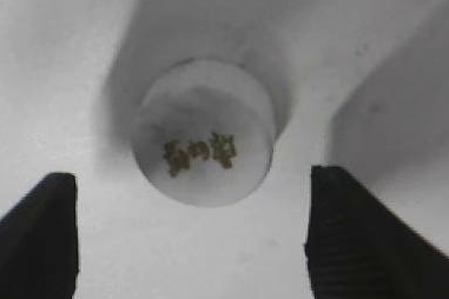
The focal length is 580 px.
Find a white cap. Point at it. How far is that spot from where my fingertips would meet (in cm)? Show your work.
Where the fingertips would meet: pixel (193, 213), depth ≈ 12.1 cm
White cap: pixel (204, 133), depth ≈ 10.6 cm
Ahead = object depth - fingertip depth = 10.6 - 12.1 = -1.5 cm
Right of the fingertips ≈ 0.2 cm
Down from the fingertips ≈ -1.8 cm
Distance = √(ahead² + right² + down²) = √((-1.5)² + 0.2² + (-1.8)²) = 2.4 cm
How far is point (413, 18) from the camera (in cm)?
10.0
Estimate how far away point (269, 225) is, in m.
0.13
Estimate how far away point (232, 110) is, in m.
0.10
